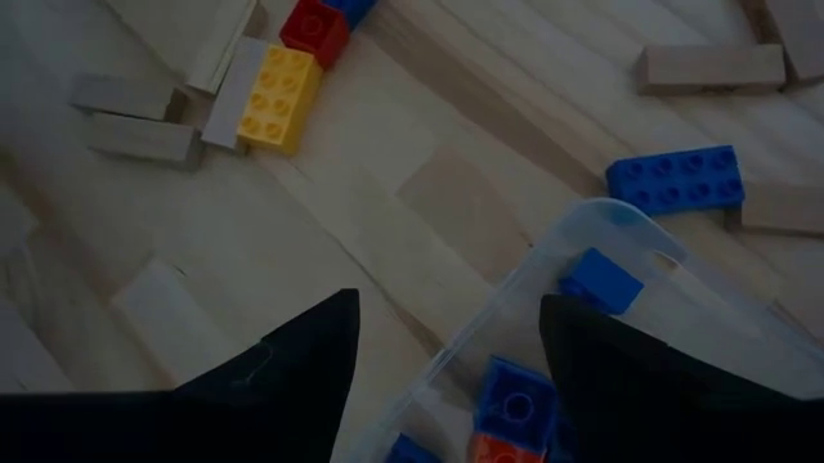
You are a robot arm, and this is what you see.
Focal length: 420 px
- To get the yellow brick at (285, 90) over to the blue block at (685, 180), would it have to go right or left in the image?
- Right.
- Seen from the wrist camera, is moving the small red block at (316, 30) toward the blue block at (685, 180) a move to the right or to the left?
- Right.
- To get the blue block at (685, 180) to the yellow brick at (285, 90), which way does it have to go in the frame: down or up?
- Up.
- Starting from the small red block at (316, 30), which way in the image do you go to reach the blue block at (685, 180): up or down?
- Down.
